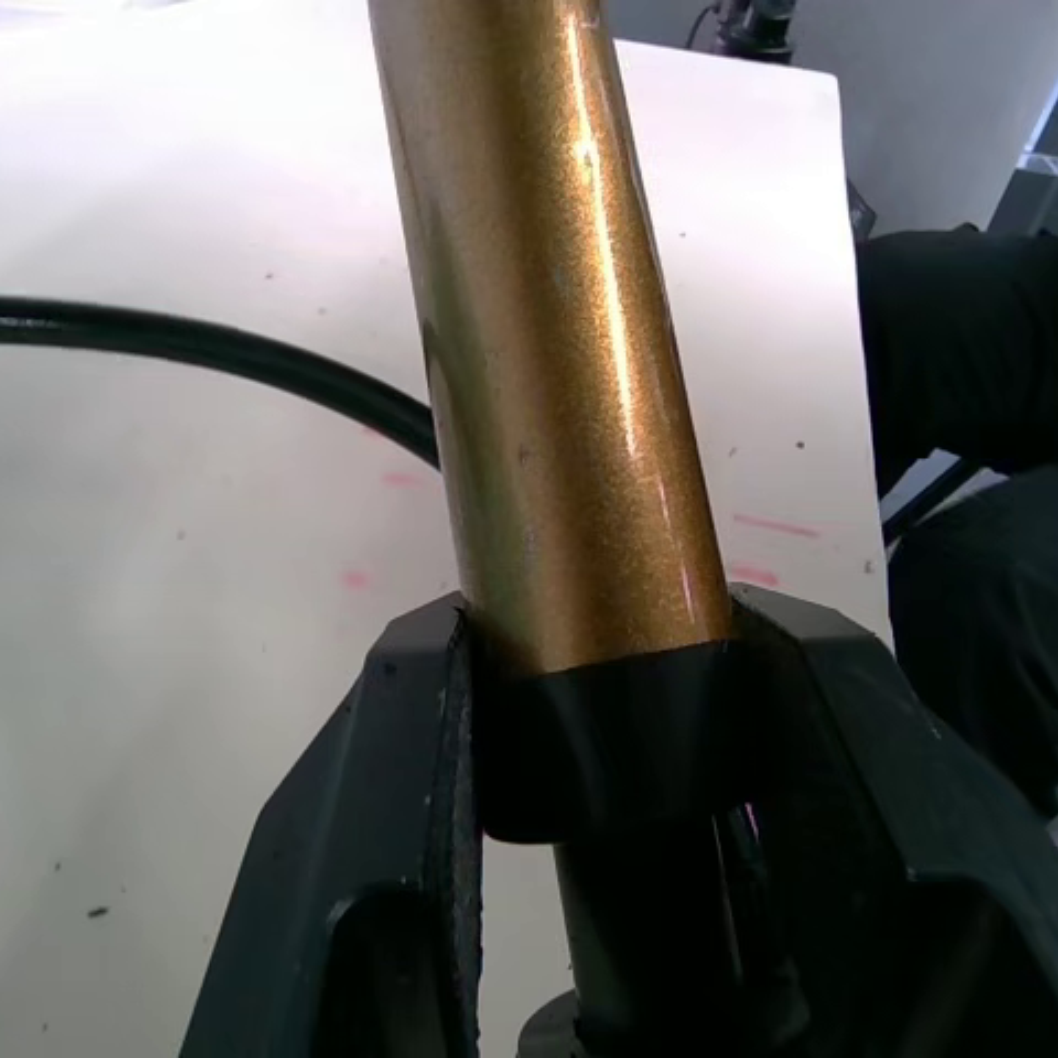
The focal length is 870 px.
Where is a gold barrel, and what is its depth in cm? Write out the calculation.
Pixel: (576, 490)
Opposite edges: (424, 343), (664, 296)
Apparent span = √((664 - 424)² + (343 - 296)²) = 245 px
Actual span ≈ 2.5 cm
Distance from the camera = focal length · actual span / apparent span = 870 · 2.5 / 245 = 8.9 cm
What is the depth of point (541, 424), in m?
0.083
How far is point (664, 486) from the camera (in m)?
0.083
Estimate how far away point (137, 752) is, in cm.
14.9
